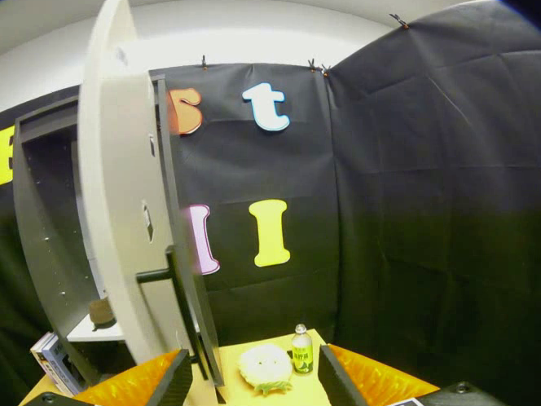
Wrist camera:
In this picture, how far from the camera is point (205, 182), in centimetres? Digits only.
100.4
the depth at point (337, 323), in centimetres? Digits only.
116.4
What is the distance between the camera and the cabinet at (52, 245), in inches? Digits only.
19.5
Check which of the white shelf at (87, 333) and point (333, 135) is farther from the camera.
point (333, 135)
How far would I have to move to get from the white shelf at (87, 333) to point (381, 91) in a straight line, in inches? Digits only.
47.5
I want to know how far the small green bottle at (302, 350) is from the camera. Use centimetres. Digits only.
62.9
